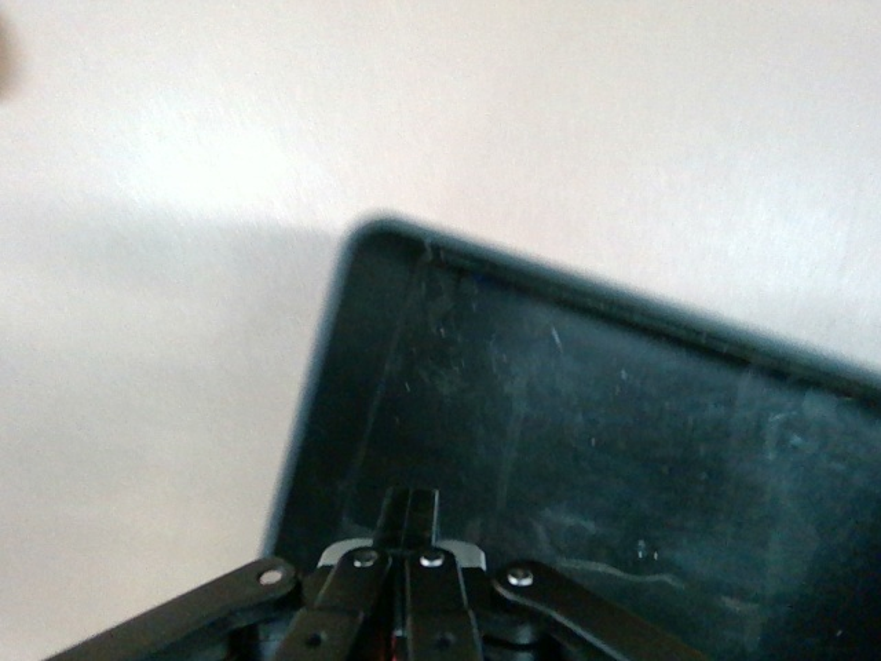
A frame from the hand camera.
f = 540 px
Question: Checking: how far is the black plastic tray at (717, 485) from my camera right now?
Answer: 25.8cm.

